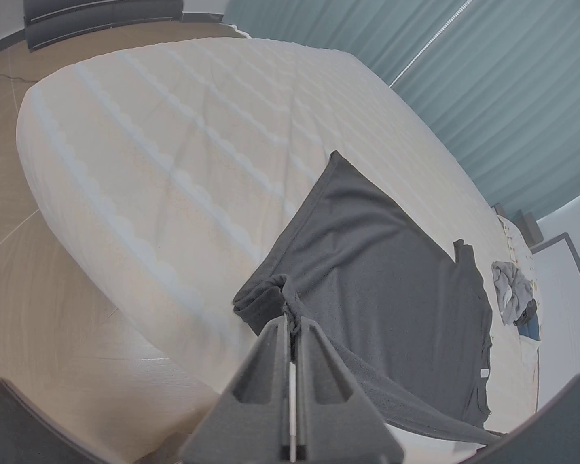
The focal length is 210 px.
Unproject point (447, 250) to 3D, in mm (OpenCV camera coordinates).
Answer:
(376, 49, 431)

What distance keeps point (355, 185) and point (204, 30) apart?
1912mm

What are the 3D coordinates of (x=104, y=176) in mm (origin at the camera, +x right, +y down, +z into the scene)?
(-182, -50, 158)

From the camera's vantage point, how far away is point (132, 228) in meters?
0.161

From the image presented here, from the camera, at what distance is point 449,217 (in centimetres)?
52.4

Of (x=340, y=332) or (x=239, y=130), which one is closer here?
(x=340, y=332)

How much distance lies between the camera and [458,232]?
514mm

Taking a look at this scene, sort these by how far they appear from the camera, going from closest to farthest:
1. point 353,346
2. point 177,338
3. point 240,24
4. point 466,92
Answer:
point 177,338 < point 353,346 < point 466,92 < point 240,24

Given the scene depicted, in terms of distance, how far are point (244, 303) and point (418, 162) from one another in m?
0.650

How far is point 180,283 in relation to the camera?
16.7 cm

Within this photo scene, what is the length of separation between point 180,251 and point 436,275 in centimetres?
42.3

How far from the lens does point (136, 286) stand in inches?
5.98

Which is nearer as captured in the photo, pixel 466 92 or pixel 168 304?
pixel 168 304

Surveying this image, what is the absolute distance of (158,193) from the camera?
0.599 ft

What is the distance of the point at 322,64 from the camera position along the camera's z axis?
58.4 centimetres

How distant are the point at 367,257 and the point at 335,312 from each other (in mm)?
98

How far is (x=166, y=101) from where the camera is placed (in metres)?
0.226

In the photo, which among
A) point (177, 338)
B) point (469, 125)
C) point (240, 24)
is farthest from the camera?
point (240, 24)

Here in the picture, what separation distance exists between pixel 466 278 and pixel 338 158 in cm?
43.8

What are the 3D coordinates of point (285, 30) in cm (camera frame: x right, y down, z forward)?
(-3.9, -161.7, 125.6)

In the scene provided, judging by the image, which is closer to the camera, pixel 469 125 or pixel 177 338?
pixel 177 338

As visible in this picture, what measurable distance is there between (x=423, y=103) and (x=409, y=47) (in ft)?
1.321

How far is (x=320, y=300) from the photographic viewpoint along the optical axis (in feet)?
0.731
